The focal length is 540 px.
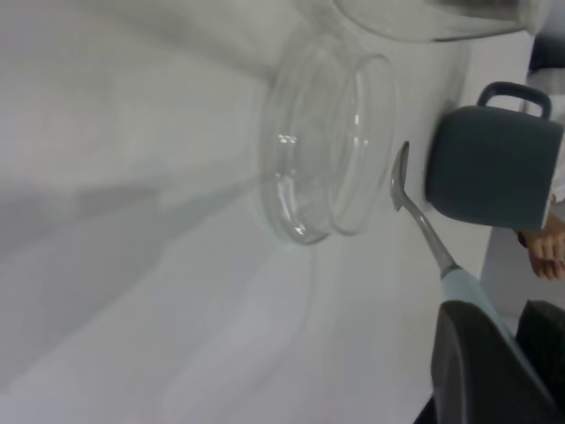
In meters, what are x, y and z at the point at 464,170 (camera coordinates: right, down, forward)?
(0.133, -0.037, 0.410)

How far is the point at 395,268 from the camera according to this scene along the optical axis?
411mm

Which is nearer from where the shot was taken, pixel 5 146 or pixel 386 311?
pixel 5 146

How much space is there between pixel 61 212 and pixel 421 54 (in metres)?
0.28

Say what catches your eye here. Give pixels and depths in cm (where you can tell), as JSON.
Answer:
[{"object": "cup lid", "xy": [321, 146], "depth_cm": 24.5}, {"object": "blue spoon", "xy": [424, 225]}]

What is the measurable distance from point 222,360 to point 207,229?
0.06 metres

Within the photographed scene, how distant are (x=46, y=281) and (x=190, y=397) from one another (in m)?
0.09

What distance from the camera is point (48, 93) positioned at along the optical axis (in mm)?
120

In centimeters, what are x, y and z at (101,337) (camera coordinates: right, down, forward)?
(-5.1, 3.3, 15.0)

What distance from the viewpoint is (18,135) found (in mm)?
115

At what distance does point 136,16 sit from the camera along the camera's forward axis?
0.14 m

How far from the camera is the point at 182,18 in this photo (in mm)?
151

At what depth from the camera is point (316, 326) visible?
29.0 centimetres

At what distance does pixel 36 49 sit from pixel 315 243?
0.560 ft

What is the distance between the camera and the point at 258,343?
0.767 feet

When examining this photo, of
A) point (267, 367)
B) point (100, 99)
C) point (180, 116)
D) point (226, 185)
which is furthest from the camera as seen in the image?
point (267, 367)

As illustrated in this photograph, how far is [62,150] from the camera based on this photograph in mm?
125

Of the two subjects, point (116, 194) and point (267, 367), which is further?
point (267, 367)
